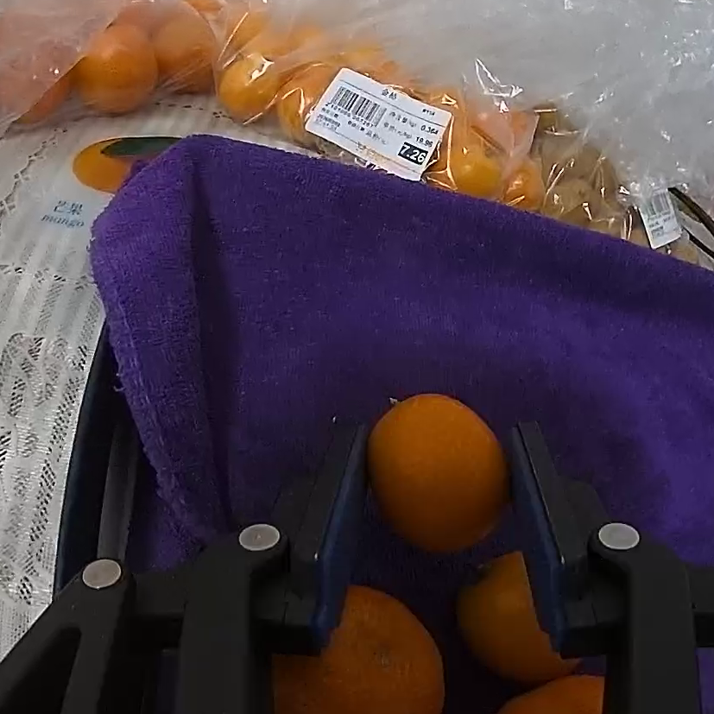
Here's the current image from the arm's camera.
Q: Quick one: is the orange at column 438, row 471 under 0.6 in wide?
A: No
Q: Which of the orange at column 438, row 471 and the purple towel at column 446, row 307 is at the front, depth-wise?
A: The orange
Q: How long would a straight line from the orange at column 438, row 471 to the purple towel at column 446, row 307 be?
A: About 3.7 in
